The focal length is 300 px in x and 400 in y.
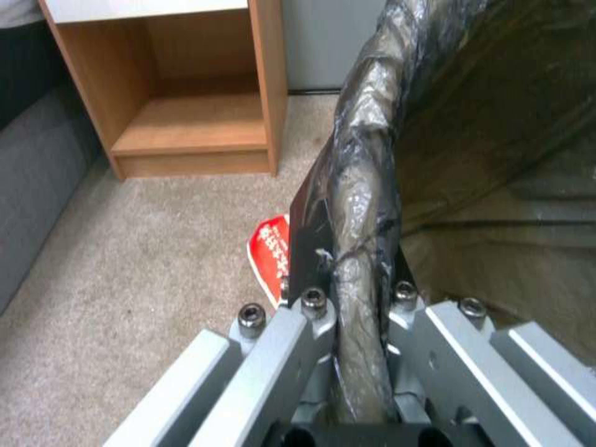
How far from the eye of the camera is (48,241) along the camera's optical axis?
0.603 metres

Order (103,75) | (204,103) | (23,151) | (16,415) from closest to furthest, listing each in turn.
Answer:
(16,415) < (23,151) < (103,75) < (204,103)

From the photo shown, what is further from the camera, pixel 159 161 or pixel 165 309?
pixel 159 161

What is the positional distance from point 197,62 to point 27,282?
1.851ft

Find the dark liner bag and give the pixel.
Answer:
(364, 205)

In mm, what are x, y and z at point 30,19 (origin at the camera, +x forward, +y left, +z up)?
(530, 476, 278)

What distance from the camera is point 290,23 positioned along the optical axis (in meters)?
0.813

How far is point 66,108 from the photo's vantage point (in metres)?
0.659

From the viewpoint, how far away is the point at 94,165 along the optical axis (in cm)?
74.1

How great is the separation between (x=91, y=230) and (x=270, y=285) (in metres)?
0.409

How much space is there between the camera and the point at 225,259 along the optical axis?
553 mm

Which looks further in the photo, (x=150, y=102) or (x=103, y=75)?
(x=150, y=102)

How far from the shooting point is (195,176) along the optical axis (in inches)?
27.75

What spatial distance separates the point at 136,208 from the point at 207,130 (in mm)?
202

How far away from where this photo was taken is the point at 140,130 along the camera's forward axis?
70.8 cm

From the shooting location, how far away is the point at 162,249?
0.578 meters

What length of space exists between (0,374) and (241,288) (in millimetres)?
370

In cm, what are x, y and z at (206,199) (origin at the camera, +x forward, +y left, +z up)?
(65.6, 19.9, 4.5)
